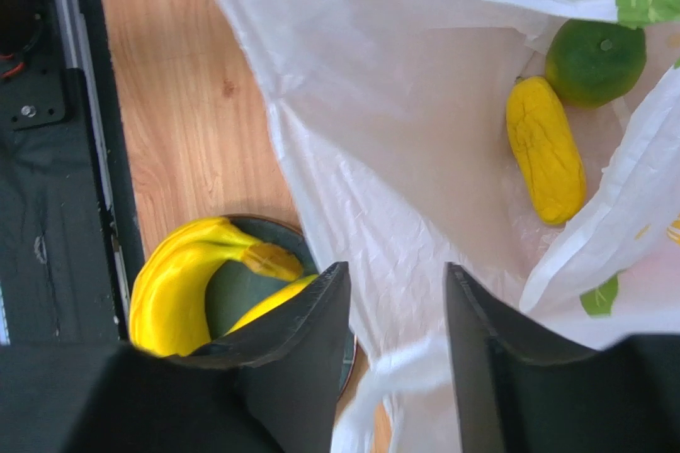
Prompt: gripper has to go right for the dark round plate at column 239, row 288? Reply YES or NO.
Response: NO

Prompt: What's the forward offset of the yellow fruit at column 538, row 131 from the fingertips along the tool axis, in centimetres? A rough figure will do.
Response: 19 cm

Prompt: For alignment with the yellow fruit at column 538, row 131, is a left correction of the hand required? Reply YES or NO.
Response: NO

